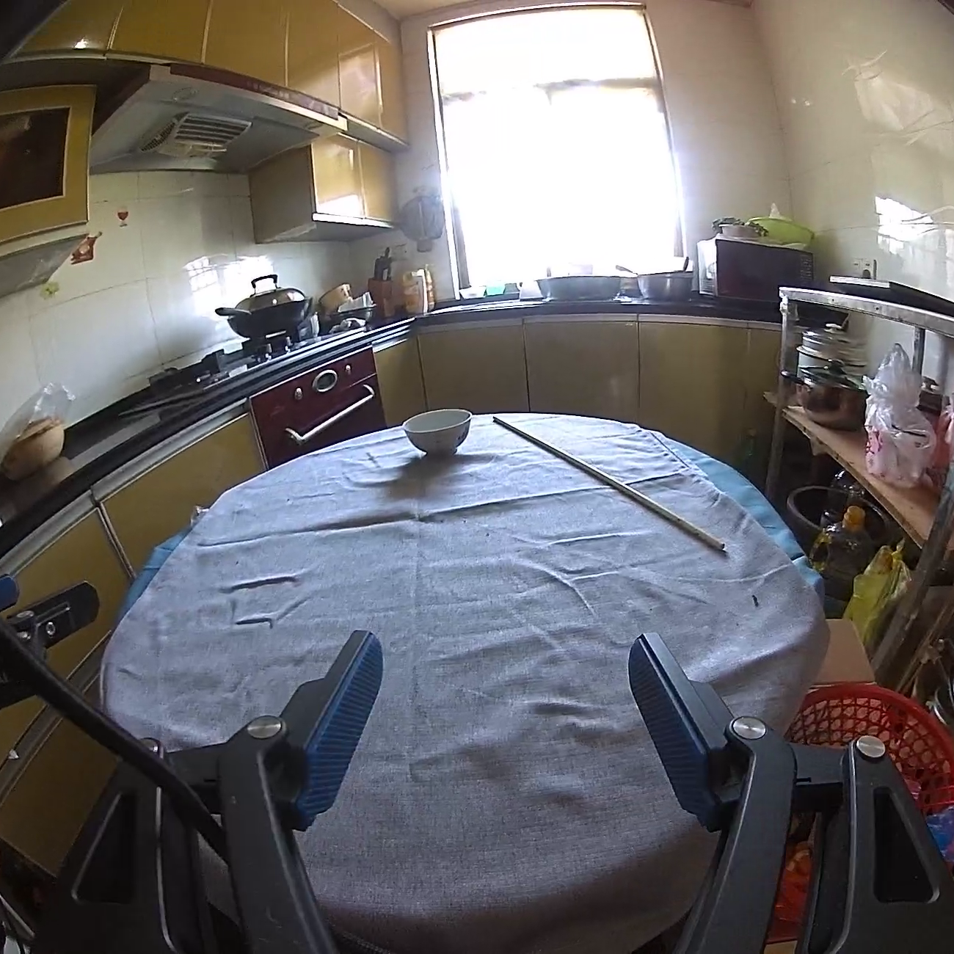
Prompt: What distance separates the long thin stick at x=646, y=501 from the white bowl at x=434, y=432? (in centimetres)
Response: Roughly 34.6 centimetres

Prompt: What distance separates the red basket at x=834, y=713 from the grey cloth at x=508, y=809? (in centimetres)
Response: Roughly 32.7 centimetres

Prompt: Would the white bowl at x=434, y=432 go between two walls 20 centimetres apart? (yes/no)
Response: Yes

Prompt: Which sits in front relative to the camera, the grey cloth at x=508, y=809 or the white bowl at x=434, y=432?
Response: The grey cloth

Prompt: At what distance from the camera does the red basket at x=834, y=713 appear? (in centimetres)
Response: Roughly 31.6 centimetres

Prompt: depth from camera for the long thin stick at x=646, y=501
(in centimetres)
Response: Roughly 54.2 centimetres

